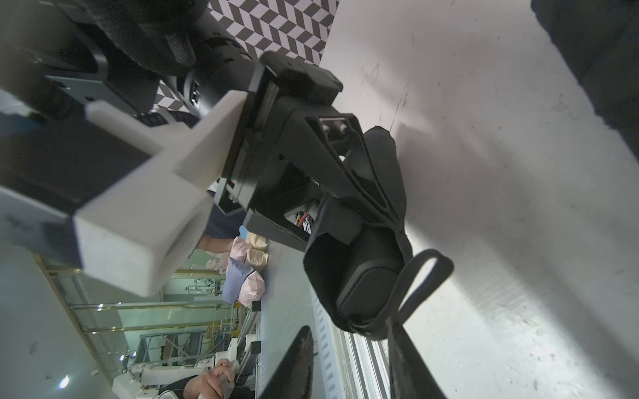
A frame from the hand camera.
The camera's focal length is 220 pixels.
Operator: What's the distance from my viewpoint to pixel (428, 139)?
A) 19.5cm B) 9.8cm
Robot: A
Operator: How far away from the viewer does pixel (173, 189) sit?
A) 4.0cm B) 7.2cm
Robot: B
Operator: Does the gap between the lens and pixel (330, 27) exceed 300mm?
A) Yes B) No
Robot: A
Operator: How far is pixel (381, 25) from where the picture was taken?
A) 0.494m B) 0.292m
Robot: B
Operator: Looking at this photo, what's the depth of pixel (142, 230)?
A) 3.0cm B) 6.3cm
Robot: B
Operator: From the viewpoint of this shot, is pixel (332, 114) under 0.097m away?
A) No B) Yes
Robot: A
